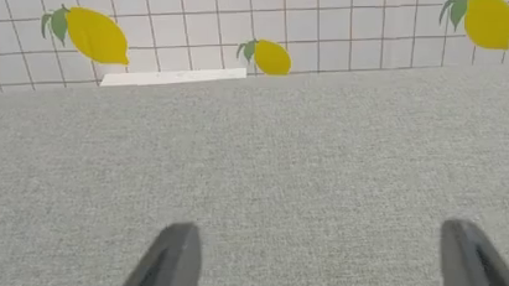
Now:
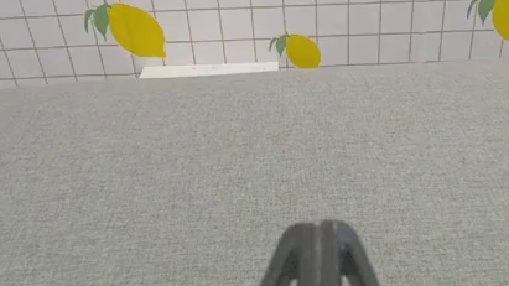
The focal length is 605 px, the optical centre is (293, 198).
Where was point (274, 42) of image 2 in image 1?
[242, 48]
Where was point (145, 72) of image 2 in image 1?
[106, 79]
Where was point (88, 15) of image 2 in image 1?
[45, 20]
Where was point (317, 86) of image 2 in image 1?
[289, 94]
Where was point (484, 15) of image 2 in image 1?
[456, 21]
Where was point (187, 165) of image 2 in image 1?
[147, 182]
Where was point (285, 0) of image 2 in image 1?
[253, 5]
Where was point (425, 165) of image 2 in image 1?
[410, 180]
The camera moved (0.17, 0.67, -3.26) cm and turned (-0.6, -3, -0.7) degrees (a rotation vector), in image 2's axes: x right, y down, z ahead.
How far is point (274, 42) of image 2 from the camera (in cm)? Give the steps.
In image 1: (242, 48)
Lens distortion: small
Without the rotation = (242, 48) rotated by (0.6, 3, 0.7) degrees = (276, 41)
Shift in x = 276 − 274 = 2 px, too small to triangulate
Estimated depth ≈ 97.5 cm
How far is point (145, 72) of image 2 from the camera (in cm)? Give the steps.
In image 1: (106, 79)
Lens distortion: small
Without the rotation = (106, 79) rotated by (0.6, 3, 0.7) degrees = (141, 72)
Shift in x = 141 − 145 = -4 px, too small to triangulate
Estimated depth ≈ 100.1 cm
